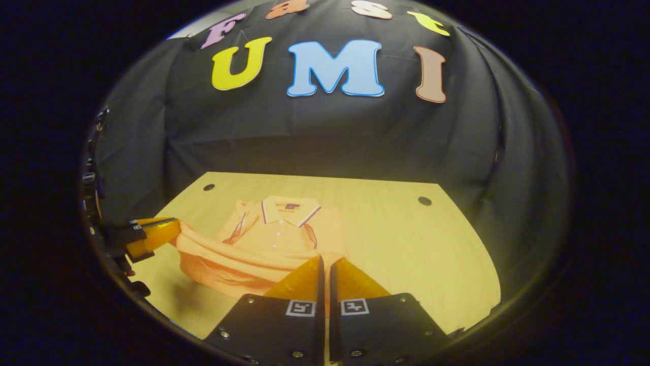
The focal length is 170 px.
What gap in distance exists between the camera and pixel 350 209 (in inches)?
18.54

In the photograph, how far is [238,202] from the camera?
18.16 inches

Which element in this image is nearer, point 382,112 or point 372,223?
point 372,223

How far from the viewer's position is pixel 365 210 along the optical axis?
46.7cm

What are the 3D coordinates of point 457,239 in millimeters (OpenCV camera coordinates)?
(376, 169, 321)

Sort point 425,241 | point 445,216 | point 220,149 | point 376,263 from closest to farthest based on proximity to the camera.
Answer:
point 376,263 → point 425,241 → point 445,216 → point 220,149

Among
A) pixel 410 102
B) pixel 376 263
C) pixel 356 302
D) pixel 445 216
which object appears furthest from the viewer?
pixel 410 102

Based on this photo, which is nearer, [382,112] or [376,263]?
[376,263]

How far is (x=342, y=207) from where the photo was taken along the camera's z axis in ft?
1.571

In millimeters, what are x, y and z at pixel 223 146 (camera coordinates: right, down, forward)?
(-479, -216, 631)

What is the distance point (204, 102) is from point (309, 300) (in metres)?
0.933

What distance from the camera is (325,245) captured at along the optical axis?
0.324 m

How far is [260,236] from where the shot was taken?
0.361 metres

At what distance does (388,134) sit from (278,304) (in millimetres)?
630

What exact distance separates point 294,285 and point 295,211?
1.171 feet

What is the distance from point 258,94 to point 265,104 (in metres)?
0.069

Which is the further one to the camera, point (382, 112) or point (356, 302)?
point (382, 112)

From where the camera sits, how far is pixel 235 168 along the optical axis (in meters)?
0.677

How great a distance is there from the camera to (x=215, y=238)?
0.333 m

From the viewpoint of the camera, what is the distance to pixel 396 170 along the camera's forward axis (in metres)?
0.617

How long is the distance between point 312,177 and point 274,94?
16.38 inches

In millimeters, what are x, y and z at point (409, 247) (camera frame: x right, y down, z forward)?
(203, 167, 332)

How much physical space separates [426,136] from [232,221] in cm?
75.9
